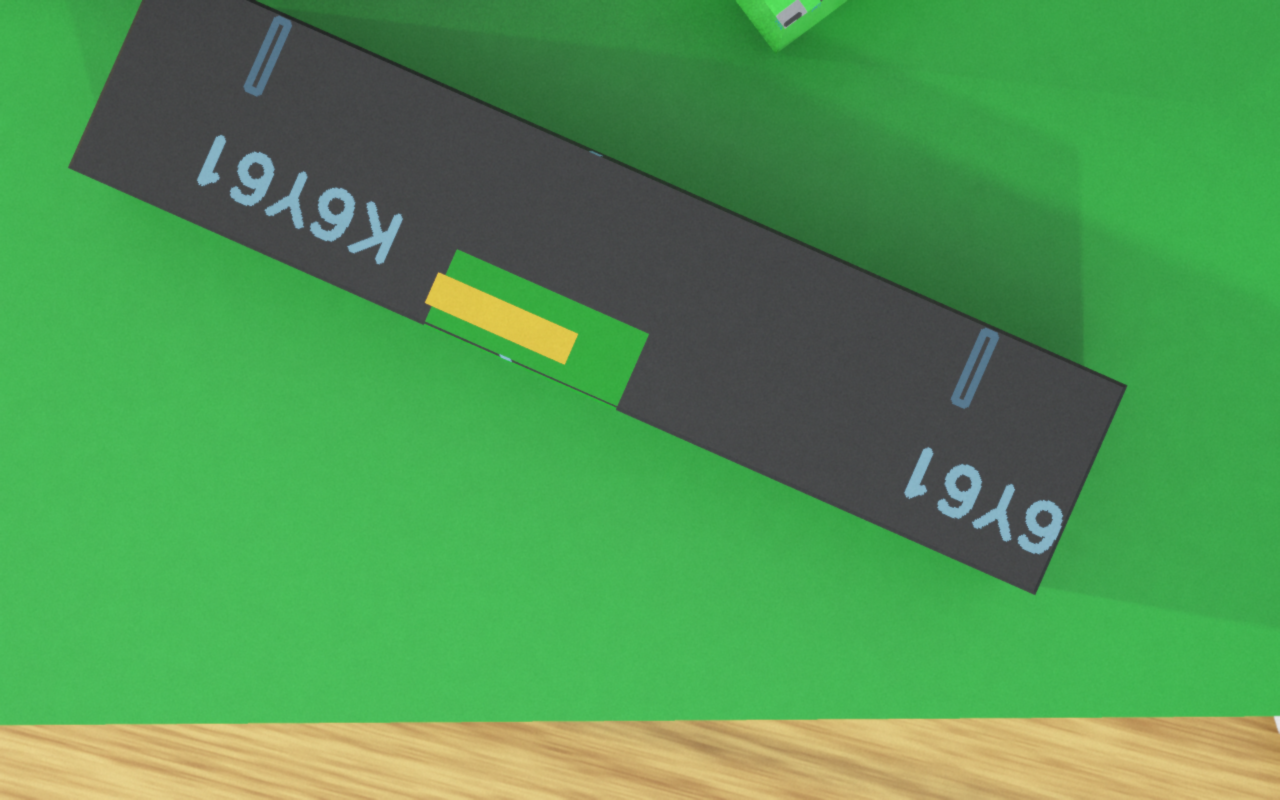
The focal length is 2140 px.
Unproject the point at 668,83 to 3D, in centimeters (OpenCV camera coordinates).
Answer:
(0.6, -6.7, 45.1)

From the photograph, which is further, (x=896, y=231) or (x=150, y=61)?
(x=896, y=231)

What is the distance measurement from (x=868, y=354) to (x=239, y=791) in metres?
0.36

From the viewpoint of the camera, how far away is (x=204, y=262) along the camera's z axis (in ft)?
1.48

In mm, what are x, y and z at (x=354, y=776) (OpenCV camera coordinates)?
(-93, 122, 696)

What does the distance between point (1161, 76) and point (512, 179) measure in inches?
5.61

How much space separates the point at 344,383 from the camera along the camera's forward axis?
1.479ft

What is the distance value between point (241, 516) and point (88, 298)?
0.184 ft

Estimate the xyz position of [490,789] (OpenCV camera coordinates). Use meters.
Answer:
(-0.049, 0.126, 0.696)

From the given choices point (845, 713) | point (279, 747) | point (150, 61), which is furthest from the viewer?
point (279, 747)

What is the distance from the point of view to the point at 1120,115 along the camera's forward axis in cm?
45.1

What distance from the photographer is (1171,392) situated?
1.478 ft

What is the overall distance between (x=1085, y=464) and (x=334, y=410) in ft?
0.51

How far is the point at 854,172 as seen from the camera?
45.1cm

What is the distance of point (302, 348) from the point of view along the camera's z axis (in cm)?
45.1

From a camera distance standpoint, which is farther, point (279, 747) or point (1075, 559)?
point (279, 747)

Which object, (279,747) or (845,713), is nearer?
(845,713)

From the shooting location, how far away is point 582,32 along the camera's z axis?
451 millimetres

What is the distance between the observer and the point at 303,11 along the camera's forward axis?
0.45 m

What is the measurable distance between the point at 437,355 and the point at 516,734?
0.27m

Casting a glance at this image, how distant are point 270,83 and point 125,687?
0.13 meters

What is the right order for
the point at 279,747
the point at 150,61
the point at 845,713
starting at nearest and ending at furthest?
the point at 150,61, the point at 845,713, the point at 279,747

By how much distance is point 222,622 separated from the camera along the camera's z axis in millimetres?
450
